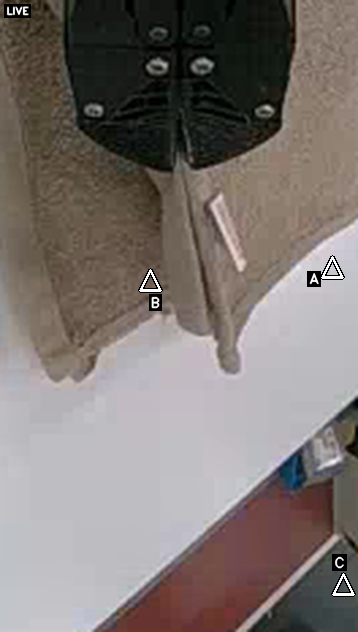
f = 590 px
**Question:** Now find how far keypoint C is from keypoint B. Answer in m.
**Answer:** 3.60

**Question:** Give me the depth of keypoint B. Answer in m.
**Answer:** 0.28

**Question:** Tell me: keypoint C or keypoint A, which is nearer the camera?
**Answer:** keypoint A

